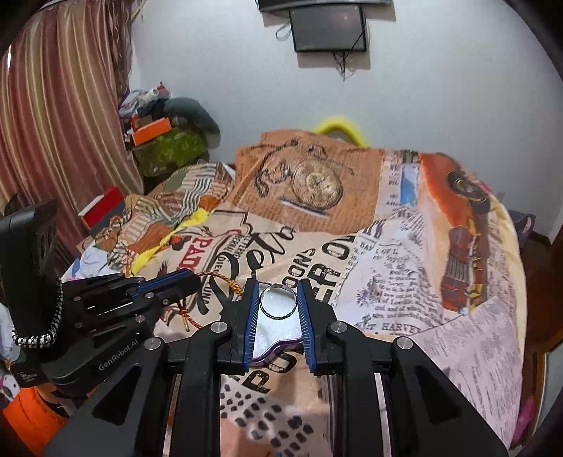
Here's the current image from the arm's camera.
From the viewpoint of this photo, point (x=290, y=86) is 1.103 metres away.
Measured from the camera, point (x=287, y=325) is 0.223 metres away.
From where the picture was taken, point (x=144, y=175) is about 1.514 metres away.
Seen from the camera, point (x=289, y=186) lies at a depth of 0.502 metres.
Point (x=231, y=121) appears at a camera distance of 1.420 metres.
Between point (x=433, y=216) and point (x=342, y=119), the more distant from the lens is point (x=342, y=119).
Taking depth into account, point (x=287, y=325) and point (x=433, y=216) are 0.375 metres apart.
